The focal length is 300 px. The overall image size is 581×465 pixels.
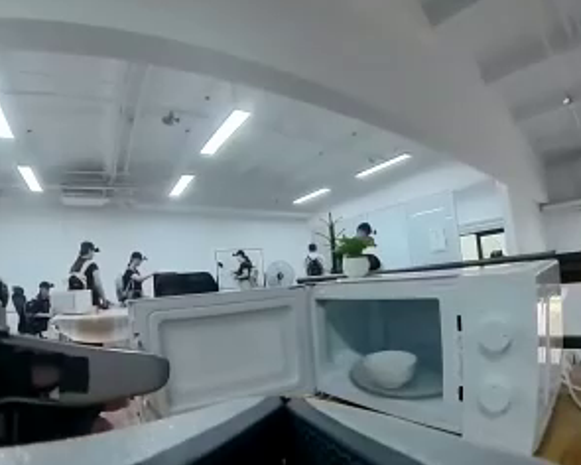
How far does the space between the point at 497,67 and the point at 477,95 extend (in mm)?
639

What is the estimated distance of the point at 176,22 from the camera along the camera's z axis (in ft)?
4.194

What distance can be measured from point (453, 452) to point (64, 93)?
4218 millimetres

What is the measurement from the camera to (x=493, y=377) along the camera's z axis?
0.980ft

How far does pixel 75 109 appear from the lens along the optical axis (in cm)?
314.7

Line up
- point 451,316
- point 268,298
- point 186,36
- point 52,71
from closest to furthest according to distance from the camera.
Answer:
point 451,316
point 268,298
point 186,36
point 52,71

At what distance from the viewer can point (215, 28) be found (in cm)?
139.6

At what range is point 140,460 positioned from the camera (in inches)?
2.24

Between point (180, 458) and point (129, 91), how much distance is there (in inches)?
157.85

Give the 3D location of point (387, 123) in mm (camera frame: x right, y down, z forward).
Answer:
(783, -900, 2312)

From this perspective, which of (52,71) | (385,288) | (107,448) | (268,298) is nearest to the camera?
(107,448)

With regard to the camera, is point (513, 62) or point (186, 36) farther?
point (513, 62)

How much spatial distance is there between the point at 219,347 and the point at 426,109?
2762 millimetres

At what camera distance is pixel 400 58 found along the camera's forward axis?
2393mm

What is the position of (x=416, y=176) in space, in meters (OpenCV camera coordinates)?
(2.345, -1.068, 5.294)

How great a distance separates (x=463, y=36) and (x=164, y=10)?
345.5 cm

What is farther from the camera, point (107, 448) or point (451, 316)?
point (451, 316)

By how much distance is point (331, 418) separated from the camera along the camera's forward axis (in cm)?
8.6

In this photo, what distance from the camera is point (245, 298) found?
0.556m

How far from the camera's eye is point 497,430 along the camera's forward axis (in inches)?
11.00

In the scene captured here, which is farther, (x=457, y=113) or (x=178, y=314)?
(x=457, y=113)

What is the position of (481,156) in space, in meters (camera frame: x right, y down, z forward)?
(2.272, -0.932, 3.170)

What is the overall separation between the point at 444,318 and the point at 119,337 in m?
3.101
